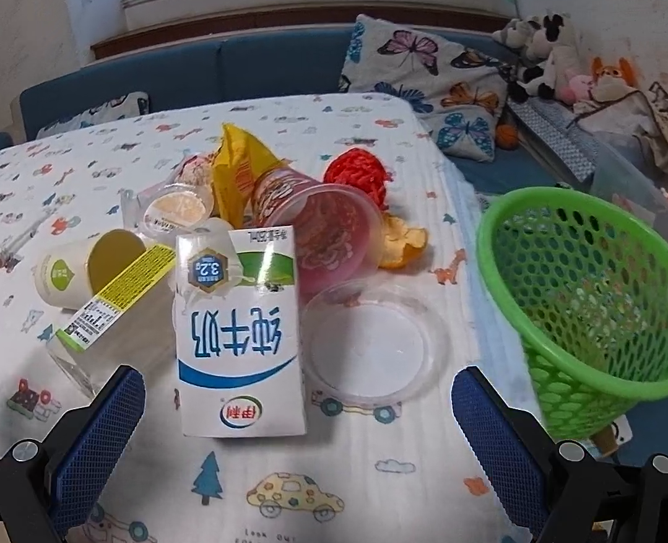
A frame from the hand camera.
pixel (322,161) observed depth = 0.448 meters
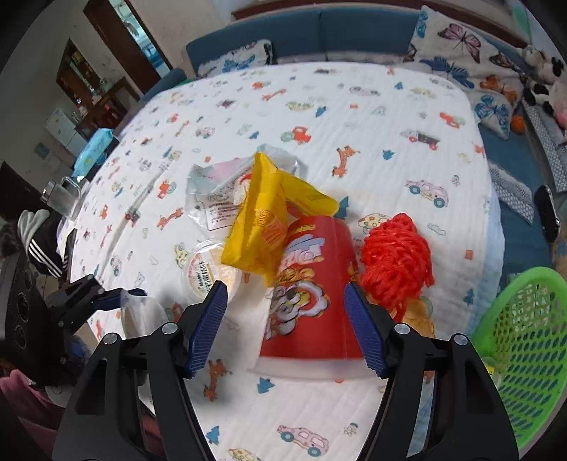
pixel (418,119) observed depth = 0.245 meters
